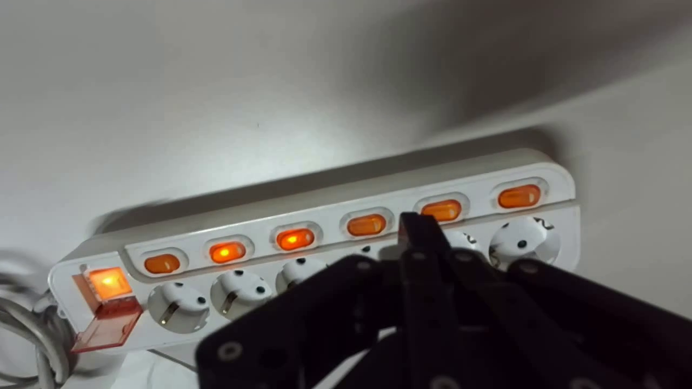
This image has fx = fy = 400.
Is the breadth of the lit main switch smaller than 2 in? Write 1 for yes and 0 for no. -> 1
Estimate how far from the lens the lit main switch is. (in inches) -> 9.8
